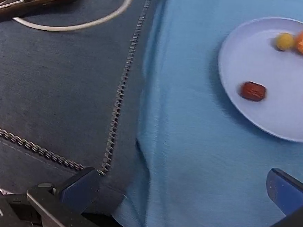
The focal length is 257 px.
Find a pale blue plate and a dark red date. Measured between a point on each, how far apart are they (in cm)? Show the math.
Pale blue plate: pixel (247, 64), depth ≈ 33.7 cm
Dark red date: pixel (253, 90), depth ≈ 30.6 cm
Offset across the image ≈ 3.8 cm
Depth offset = 33.7 - 30.6 = 3.1 cm
Total distance = √(offset across the image² + depth offset²) = √(3.8² + 3.1²) = 4.9 cm
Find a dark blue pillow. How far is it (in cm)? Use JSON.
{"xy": [54, 71], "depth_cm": 19.8}
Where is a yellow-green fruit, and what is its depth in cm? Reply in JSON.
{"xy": [284, 41], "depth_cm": 33.9}
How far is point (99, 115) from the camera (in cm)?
24.0
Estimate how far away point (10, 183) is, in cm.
15.6
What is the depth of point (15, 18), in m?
0.20
